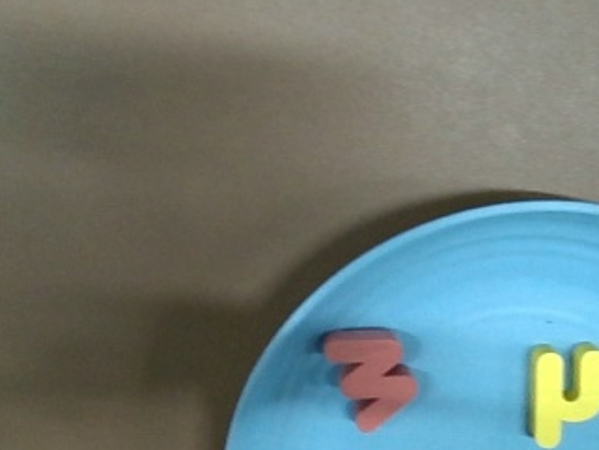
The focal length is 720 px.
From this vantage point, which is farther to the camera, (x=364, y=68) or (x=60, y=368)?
(x=60, y=368)

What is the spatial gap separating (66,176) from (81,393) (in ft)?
0.25

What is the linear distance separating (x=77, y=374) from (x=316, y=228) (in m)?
0.10

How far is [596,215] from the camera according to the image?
209 mm

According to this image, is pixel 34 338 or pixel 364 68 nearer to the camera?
pixel 364 68

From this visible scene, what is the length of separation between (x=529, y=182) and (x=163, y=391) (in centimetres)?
14.1

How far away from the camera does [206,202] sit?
0.24m

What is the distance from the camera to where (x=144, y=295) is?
243 mm

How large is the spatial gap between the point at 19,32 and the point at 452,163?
0.14 m

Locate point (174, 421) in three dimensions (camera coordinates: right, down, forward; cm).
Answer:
(-4.3, 6.8, 25.0)

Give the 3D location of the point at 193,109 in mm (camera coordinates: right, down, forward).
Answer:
(-34, -36, 231)

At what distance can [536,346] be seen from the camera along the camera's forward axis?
235 mm

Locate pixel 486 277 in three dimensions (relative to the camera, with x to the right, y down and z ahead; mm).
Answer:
(60, 17, 230)

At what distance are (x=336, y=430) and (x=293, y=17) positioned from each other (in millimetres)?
135

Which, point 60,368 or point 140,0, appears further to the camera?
point 60,368

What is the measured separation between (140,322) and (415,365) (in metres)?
0.09

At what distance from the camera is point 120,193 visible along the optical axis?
9.33 inches

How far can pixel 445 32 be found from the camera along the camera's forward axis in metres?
0.22

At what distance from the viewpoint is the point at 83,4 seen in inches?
8.93

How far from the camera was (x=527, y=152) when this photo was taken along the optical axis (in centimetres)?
22.9

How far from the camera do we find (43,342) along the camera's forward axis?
0.25 m
